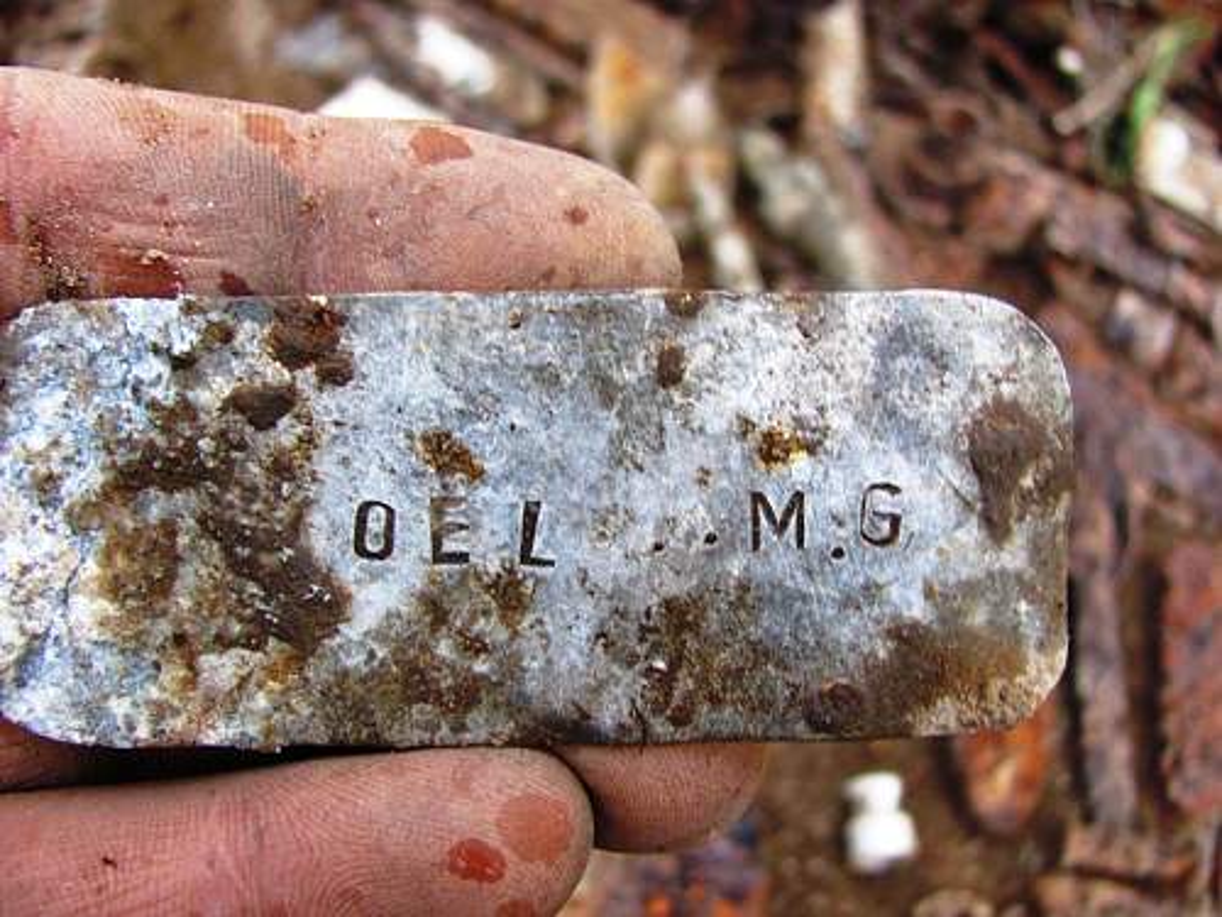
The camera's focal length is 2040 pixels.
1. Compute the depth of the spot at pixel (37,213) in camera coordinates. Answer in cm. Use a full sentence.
The spot at pixel (37,213) appears at a camera distance of 32.0 centimeters.
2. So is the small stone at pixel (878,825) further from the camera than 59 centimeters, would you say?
no
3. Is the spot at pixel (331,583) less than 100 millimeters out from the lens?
no
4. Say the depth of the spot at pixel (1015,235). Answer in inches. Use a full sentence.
From where the picture was taken, the spot at pixel (1015,235) is about 18.4 inches away.
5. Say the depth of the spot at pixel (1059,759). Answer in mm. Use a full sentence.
Along the camera's viewing axis, the spot at pixel (1059,759) is 428 millimeters out.
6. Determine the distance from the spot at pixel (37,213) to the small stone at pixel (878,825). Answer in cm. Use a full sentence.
The distance separating the spot at pixel (37,213) and the small stone at pixel (878,825) is roughly 20.7 centimeters.
